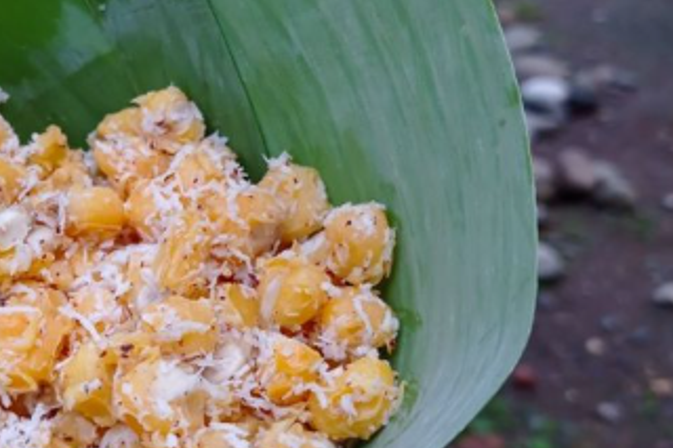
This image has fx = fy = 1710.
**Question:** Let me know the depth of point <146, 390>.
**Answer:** ~33.1 centimetres

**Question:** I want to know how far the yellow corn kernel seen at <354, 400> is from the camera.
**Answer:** ~33.8 centimetres

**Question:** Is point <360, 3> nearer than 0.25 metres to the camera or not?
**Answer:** no

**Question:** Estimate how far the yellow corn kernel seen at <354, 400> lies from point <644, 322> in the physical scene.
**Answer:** ~33.5 centimetres

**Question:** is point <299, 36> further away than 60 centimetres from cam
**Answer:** no

